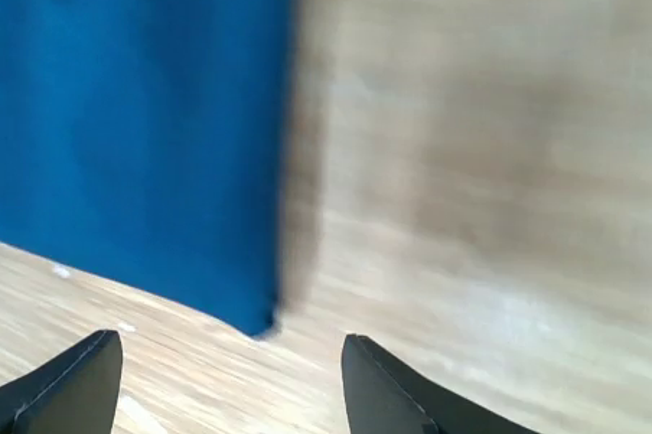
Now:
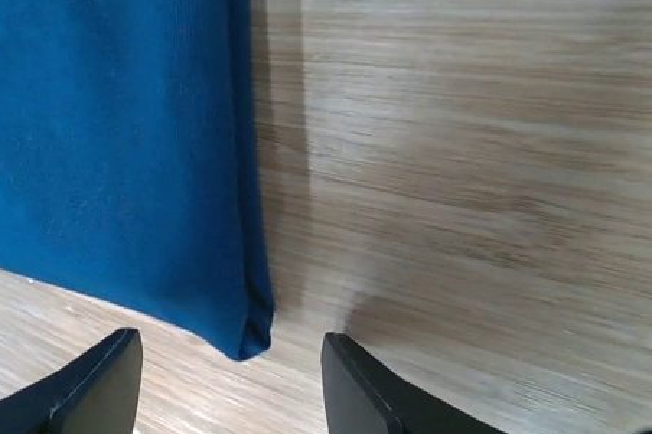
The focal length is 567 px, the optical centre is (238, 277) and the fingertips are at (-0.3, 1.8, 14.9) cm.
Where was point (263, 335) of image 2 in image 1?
[274, 323]
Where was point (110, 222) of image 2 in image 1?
[163, 226]
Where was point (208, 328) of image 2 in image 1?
[235, 312]
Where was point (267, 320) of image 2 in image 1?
[277, 311]
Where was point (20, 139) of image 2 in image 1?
[94, 153]
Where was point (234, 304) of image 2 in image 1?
[259, 294]
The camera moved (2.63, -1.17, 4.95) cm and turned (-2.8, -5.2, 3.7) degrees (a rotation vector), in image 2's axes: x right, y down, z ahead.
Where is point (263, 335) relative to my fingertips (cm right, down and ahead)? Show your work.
Same point in image 1: (274, 323)
Lens distortion: small
With the camera's turn undone = (274, 323) rotated by (2.8, 5.2, -3.7) degrees = (328, 291)
Disparity in x = 328 - 263 = 65 px
Pixels from centre = 328 - 238 = 90 px
Depth = (focal length * move right - pixels from centre * move ahead) / disparity = (567 * 2.63 - 90 * 4.95) / 65 = (1491.21 - 445.5) / 65 = 1045.71 / 65 = 16.1 cm
Right of the camera = (x - centre x) * depth / focal length = (263 - 238) * 16.1 / 567 = 0.7 cm
Down from the camera = (y - centre y) * depth / focal length = (335 - 277) * 16.1 / 567 = 1.6 cm
From the fingertips = (right, down, depth) - fingertips = (0.7, 1.6, 16.1) - (-0.3, 1.8, 14.9) = (1.0, -0.2, 1.2) cm
Would closing now pinch that exact spot? maybe
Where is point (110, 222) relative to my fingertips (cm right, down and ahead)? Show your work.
Same point in image 1: (163, 226)
Lens distortion: small
With the camera's turn undone = (163, 226) rotated by (2.8, 5.2, -3.7) degrees = (211, 202)
Disparity in x = 211 - 110 = 101 px
Pixels from centre = 211 - 238 = -27 px
Depth = (focal length * move right - pixels from centre * move ahead) / disparity = (567 * 2.63 - (-27) * 4.95) / 101 = (1491.21 - (-133.65)) / 101 = 1624.86 / 101 = 16.1 cm
Right of the camera = (x - centre x) * depth / focal length = (110 - 238) * 16.1 / 567 = -3.6 cm
Down from the camera = (y - centre y) * depth / focal length = (222 - 277) * 16.1 / 567 = -1.6 cm
From the fingertips = (right, down, depth) - fingertips = (-3.6, -1.6, 16.1) - (-0.3, 1.8, 14.9) = (-3.3, -3.4, 1.2) cm
Would closing now pinch that exact spot? no
